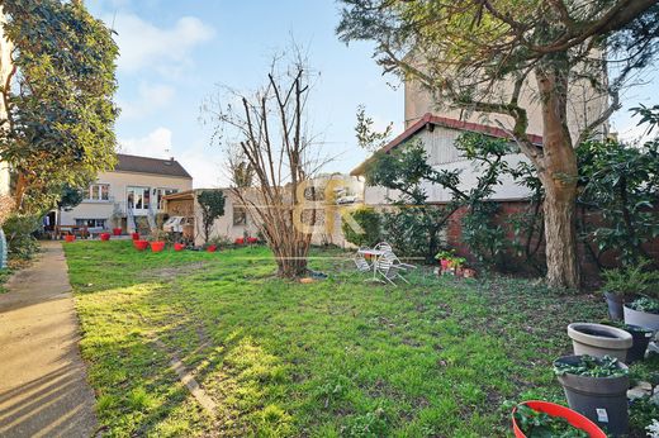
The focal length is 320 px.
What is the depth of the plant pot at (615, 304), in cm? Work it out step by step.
Opposite edges: (611, 291), (618, 320)
Real size ≈ 38.4 cm
Apparent size = √((618 - 611)² + (320 - 291)²) = 30 px
Depth = focal length · real size / apparent size = 320 · 38.4 / 30 = 409.6 cm
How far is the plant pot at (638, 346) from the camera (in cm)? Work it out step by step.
Opposite edges: (630, 324), (631, 363)
Real size ≈ 37.6 cm
Apparent size = √((631 - 630)² + (363 - 324)²) = 39 px
Depth = focal length · real size / apparent size = 320 · 37.6 / 39 = 308.5 cm
